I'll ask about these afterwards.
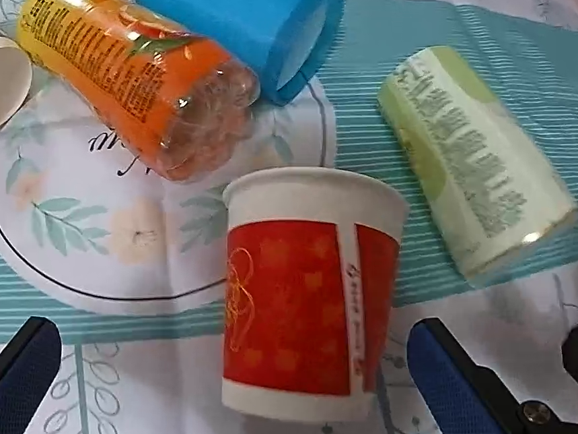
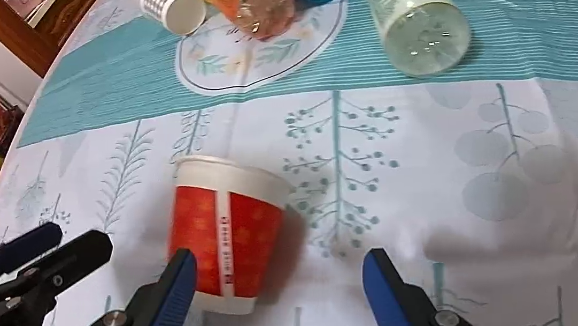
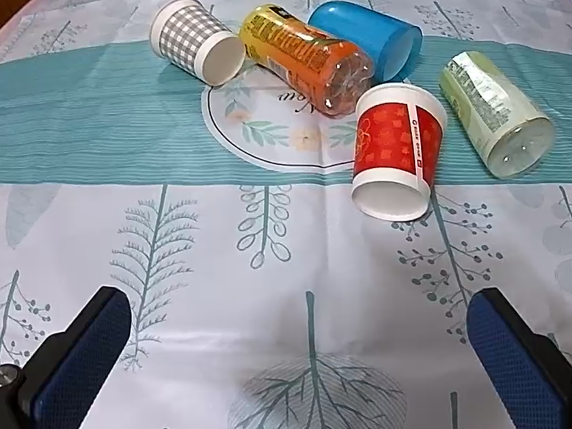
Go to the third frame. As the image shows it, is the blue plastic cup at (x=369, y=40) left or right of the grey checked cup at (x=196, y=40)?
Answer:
right
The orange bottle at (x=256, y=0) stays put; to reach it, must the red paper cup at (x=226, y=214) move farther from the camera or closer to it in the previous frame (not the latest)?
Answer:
farther
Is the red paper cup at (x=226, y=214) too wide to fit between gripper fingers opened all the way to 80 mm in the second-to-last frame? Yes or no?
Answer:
no
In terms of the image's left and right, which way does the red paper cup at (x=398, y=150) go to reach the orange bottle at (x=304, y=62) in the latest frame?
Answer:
left
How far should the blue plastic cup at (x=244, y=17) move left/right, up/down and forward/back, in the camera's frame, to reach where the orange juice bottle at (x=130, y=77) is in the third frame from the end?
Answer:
left by 47 mm / down by 37 mm / back by 24 mm
